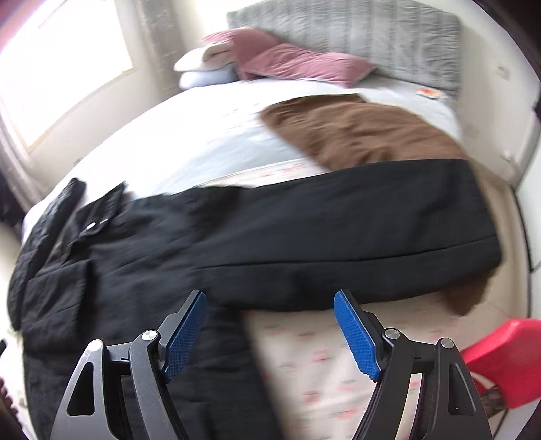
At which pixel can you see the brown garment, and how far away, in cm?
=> 365,132, 33.5 cm
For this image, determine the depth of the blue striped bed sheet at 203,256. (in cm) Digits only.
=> blue striped bed sheet not visible
